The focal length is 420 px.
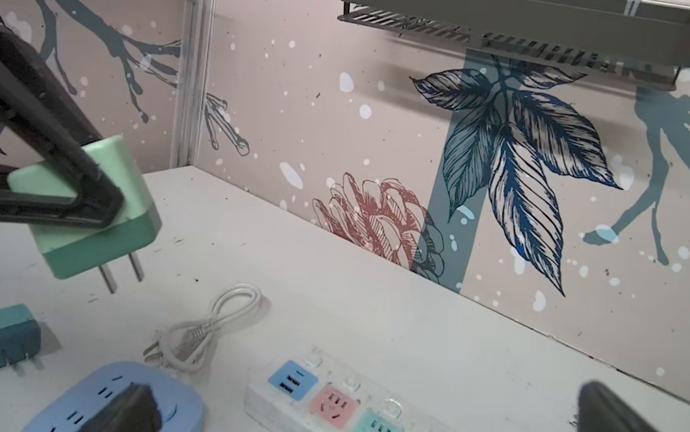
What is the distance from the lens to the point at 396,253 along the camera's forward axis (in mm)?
745

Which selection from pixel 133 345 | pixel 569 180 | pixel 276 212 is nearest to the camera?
pixel 133 345

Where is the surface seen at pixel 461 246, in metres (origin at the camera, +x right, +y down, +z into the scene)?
(0.189, 0.042, 0.685)

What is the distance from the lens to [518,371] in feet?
1.706

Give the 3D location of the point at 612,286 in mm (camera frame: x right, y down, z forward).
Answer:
(371, 88, 584)

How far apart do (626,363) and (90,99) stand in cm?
93.4

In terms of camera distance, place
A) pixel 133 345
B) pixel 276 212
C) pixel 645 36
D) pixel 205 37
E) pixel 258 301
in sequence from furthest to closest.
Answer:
1. pixel 205 37
2. pixel 276 212
3. pixel 258 301
4. pixel 133 345
5. pixel 645 36

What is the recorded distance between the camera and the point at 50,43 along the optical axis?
67.3 centimetres

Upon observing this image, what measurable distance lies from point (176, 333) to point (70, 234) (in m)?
0.290

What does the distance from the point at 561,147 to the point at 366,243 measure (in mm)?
354

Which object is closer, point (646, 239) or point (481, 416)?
point (481, 416)

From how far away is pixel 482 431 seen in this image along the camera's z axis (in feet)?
1.414

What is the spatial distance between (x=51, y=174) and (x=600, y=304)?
0.650 meters

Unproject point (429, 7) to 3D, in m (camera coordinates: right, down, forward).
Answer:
(0.100, -0.229, 0.469)

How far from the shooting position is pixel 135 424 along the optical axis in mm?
95

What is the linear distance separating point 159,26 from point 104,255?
29.93 inches

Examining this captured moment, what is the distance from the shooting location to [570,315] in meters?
0.619

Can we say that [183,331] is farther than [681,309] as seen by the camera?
No

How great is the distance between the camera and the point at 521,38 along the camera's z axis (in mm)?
430

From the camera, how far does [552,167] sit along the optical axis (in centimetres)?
59.3

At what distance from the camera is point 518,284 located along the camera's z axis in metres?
0.649

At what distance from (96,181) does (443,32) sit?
18.09 inches
